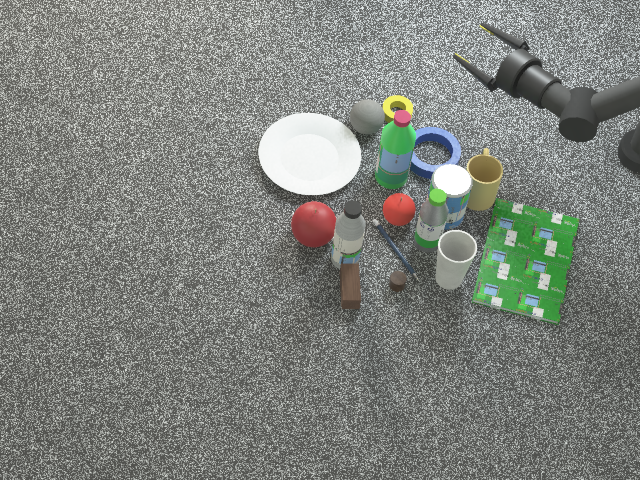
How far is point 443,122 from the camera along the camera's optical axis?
2.700 metres

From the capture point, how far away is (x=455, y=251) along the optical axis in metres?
2.474

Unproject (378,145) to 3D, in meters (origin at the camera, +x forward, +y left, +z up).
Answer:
(2.658, -0.112, 0.181)

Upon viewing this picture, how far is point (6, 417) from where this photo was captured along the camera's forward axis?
7.522 feet

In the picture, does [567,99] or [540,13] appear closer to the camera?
[567,99]

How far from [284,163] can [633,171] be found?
0.670 m

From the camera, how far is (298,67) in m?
2.752

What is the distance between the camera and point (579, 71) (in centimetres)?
279.7

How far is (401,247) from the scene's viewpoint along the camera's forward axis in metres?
2.533

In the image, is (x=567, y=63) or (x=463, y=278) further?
(x=567, y=63)

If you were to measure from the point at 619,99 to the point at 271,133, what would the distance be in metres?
0.659

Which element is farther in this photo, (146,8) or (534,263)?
(146,8)

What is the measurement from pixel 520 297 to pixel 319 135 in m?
0.501

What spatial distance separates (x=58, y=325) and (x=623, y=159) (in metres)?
1.106

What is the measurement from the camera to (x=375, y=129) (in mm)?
2636

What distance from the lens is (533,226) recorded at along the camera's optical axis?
8.416 feet

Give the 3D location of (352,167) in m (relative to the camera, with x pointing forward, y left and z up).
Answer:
(2.607, -0.061, 0.136)
